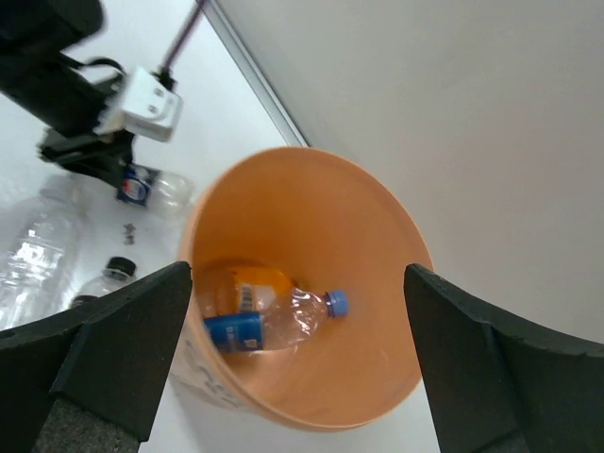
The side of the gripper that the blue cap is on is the right.
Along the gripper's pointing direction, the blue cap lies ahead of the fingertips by 129 millimeters.
